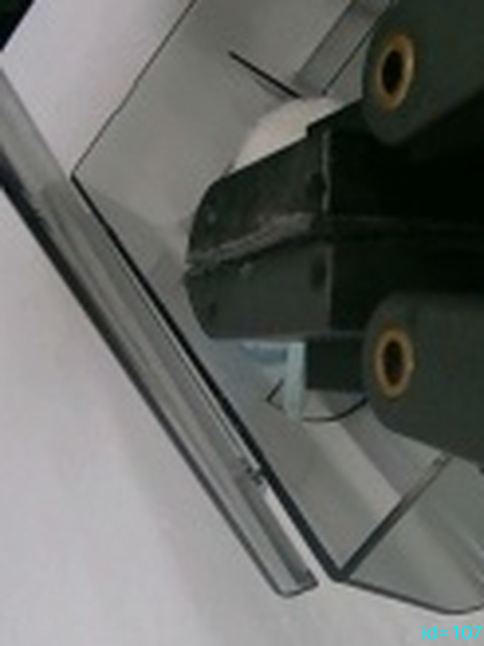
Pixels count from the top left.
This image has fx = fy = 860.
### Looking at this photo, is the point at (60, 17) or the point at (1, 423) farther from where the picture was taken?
The point at (60, 17) lies farther out.

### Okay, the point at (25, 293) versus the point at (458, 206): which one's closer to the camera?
It's the point at (458, 206).

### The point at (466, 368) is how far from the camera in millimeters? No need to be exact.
Looks like 63mm.

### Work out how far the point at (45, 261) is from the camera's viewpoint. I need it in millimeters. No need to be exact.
Roughly 374mm.

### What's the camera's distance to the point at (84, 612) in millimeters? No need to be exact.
The point at (84, 612) sits about 250mm away.

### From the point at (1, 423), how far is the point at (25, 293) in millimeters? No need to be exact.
Just about 64mm.

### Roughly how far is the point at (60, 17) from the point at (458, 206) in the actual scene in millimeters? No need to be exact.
It comes to 468mm.

